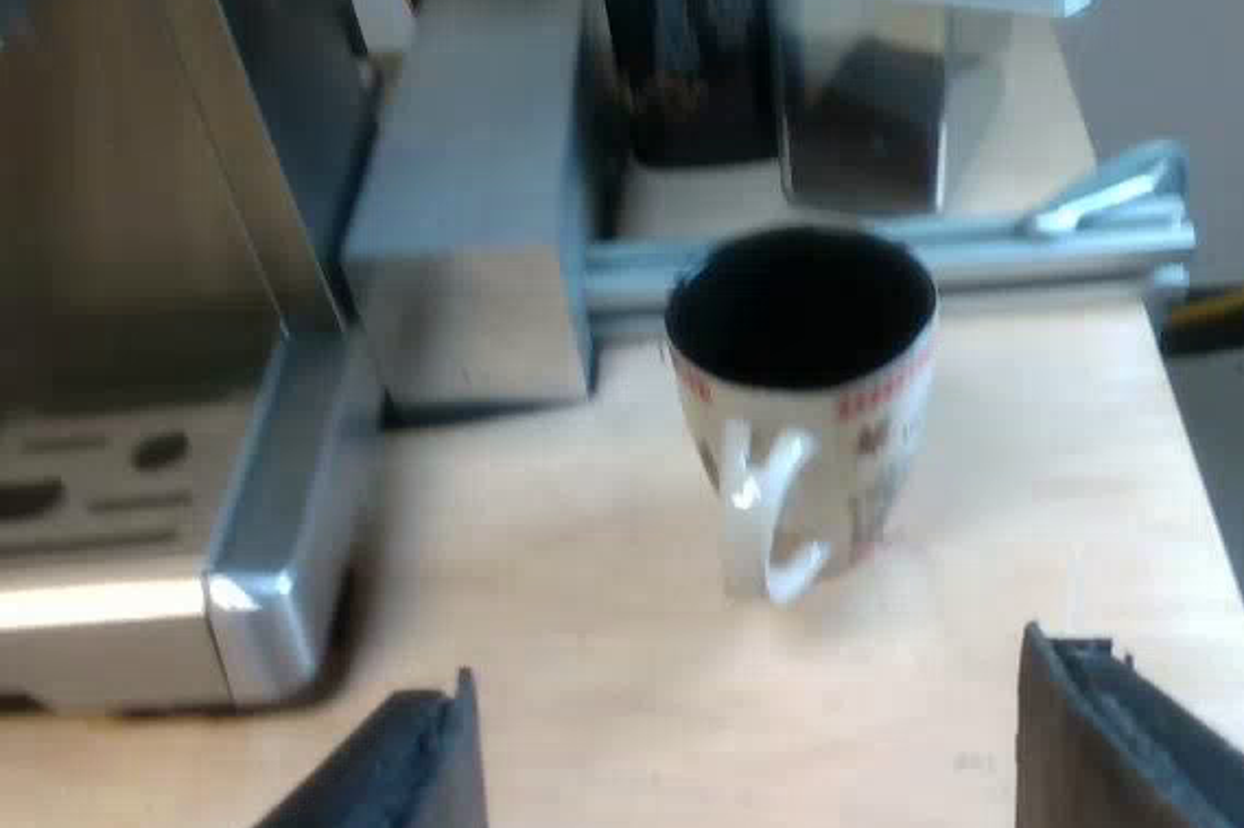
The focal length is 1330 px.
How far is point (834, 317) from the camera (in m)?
0.443
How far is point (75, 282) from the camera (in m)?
0.476
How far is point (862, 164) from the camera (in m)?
0.579
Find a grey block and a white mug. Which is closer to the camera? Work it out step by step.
Grey block: pixel (471, 188), depth ~ 49.9 cm
White mug: pixel (807, 394), depth ~ 37.4 cm
Depths: 37.4 < 49.9
Closer to the camera: white mug
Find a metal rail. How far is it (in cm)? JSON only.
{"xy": [1030, 232], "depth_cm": 52.9}
